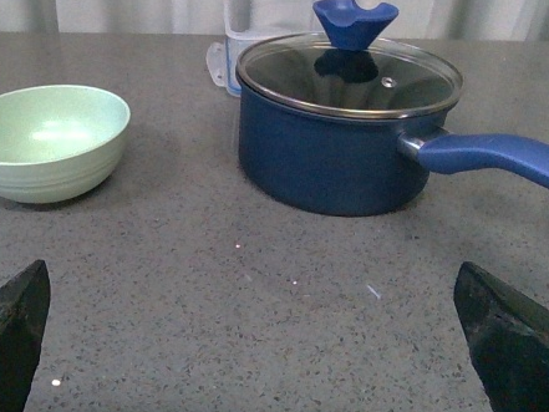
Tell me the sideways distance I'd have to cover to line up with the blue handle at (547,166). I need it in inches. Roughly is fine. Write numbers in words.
seven inches right
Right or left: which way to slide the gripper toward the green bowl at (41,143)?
left
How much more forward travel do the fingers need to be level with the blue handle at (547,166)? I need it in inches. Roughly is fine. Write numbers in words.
six inches
